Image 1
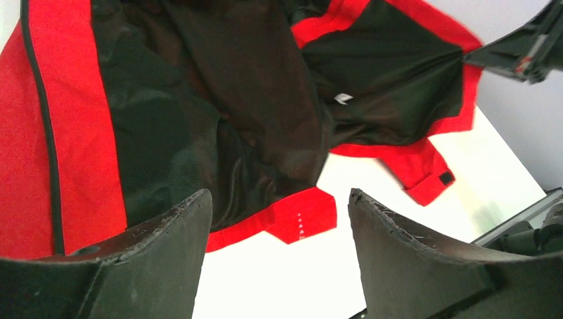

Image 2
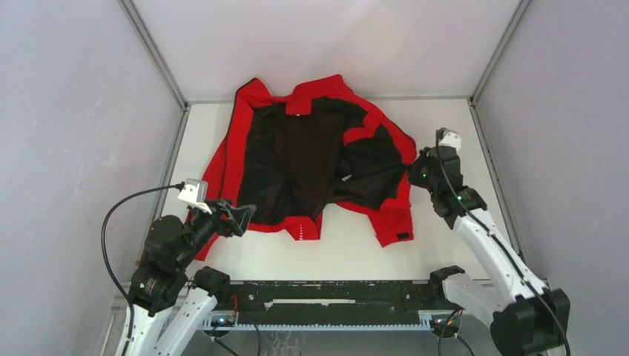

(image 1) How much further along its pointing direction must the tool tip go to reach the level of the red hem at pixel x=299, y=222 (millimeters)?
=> 99
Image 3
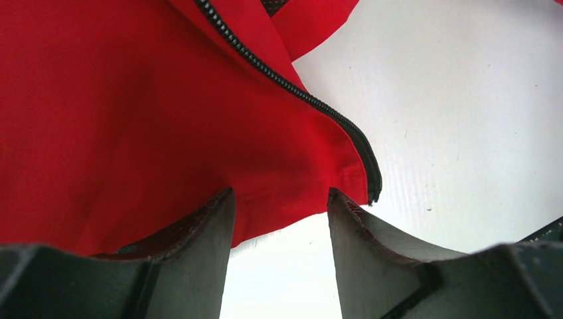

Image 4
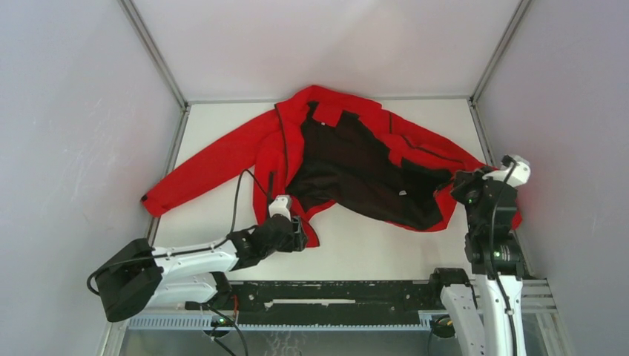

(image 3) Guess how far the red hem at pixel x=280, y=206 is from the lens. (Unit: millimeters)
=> 160
